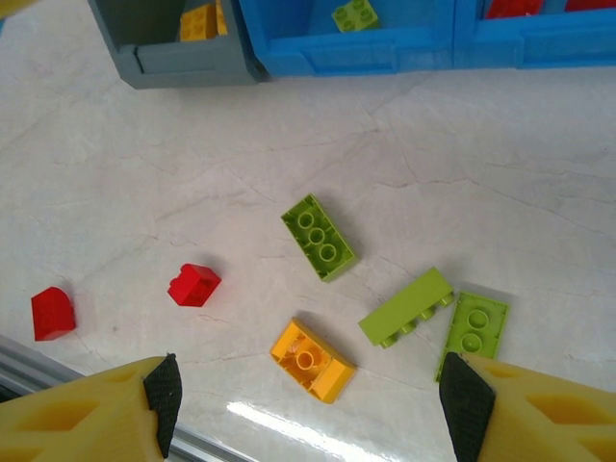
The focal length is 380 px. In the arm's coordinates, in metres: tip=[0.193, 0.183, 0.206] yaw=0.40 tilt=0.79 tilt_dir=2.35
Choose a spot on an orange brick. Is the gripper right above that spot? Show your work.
Orange brick: at (311, 360)
Where the gripper would land: (405, 348)
Error right in the image ≈ -0.067 m
Error up in the image ≈ -0.007 m
Image right, in the arm's axes = (cos(yaw), sin(yaw)) = (cos(0.40), sin(0.40)) = (0.921, 0.389)
Image up, in the arm's axes = (-sin(yaw), cos(yaw)) = (-0.389, 0.921)
Move = error right × image right + error up × image up = -0.067 × (0.921, 0.389) + (-0.007) × (-0.389, 0.921) = (-0.059, -0.033) m
New position = tip + move = (0.193, 0.183) + (-0.059, -0.033) = (0.134, 0.150) m
Distance to move = √((-0.059)² + (-0.033)²) = 0.068 m
Lined up (within 0.02 m)? 0.068 ≥ 0.02, so no
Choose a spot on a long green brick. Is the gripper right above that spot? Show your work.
Long green brick: at (404, 306)
Where the gripper would land: (405, 348)
Error right in the image ≈ 0.005 m
Error up in the image ≈ 0.027 m
Image right, in the arm's axes = (cos(yaw), sin(yaw)) = (cos(0.40), sin(0.40)) = (0.921, 0.389)
Image up, in the arm's axes = (-sin(yaw), cos(yaw)) = (-0.389, 0.921)
Move = error right × image right + error up × image up = 0.005 × (0.921, 0.389) + 0.027 × (-0.389, 0.921) = (-0.006, 0.027) m
New position = tip + move = (0.193, 0.183) + (-0.006, 0.027) = (0.187, 0.210) m
Distance to move = √((-0.006)² + 0.027²) = 0.028 m
Lined up (within 0.02 m)? 0.028 ≥ 0.02, so no
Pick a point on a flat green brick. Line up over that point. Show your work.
Flat green brick: at (319, 236)
Where the gripper would land: (405, 348)
Error right in the image ≈ -0.058 m
Error up in the image ≈ 0.085 m
Image right, in the arm's axes = (cos(yaw), sin(yaw)) = (cos(0.40), sin(0.40)) = (0.921, 0.389)
Image up, in the arm's axes = (-sin(yaw), cos(yaw)) = (-0.389, 0.921)
Move = error right × image right + error up × image up = -0.058 × (0.921, 0.389) + 0.085 × (-0.389, 0.921) = (-0.086, 0.056) m
New position = tip + move = (0.193, 0.183) + (-0.086, 0.056) = (0.107, 0.239) m
Distance to move = √((-0.086)² + 0.056²) = 0.103 m
Lined up before the move (within 0.02 m)? 0.103 ≥ 0.02, so no
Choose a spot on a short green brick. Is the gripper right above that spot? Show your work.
Short green brick: at (473, 328)
Where the gripper would land: (405, 348)
Error right in the image ≈ 0.046 m
Error up in the image ≈ 0.013 m
Image right, in the arm's axes = (cos(yaw), sin(yaw)) = (cos(0.40), sin(0.40)) = (0.921, 0.389)
Image up, in the arm's axes = (-sin(yaw), cos(yaw)) = (-0.389, 0.921)
Move = error right × image right + error up × image up = 0.046 × (0.921, 0.389) + 0.013 × (-0.389, 0.921) = (0.037, 0.030) m
New position = tip + move = (0.193, 0.183) + (0.037, 0.030) = (0.230, 0.213) m
Distance to move = √(0.037² + 0.030²) = 0.048 m
Lined up (within 0.02 m)? 0.048 ≥ 0.02, so no
